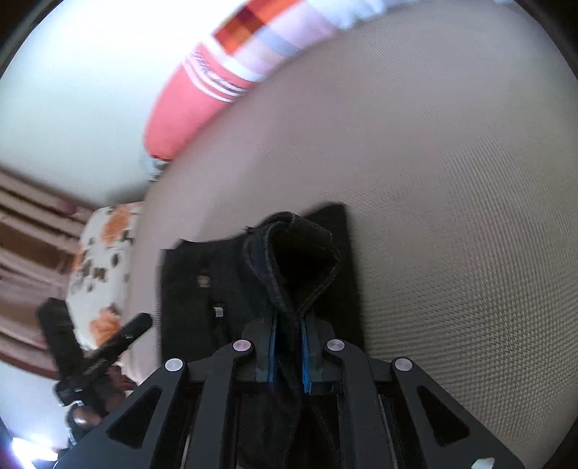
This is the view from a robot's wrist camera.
> Roughly how far is the point at <376, 116> from the point at <447, 376> in the actual scene? No need to be exact. Spell it out.
one hundred ninety-seven millimetres
> Roughly how far is the point at <140, 183> from the point at <311, 338> in the actual scene? No need to be exact. Spell it out.
nine hundred fifty-four millimetres
> Roughly how far is the point at <172, 179> from the point at <440, 293> in the actual scene? No need to be exact. Spell it out.
five hundred fifty-two millimetres
> I'd like the distance from the camera to the point at <311, 338>. No need to be exact. Spell it out.
eighty-four millimetres
> Depth to the point at <140, 183>, please. No need to be exact. Spell it out.
seven hundred forty-seven millimetres
> I need to know which is nearer the camera, the point at <376, 116> or the point at <442, 268>.
the point at <442, 268>
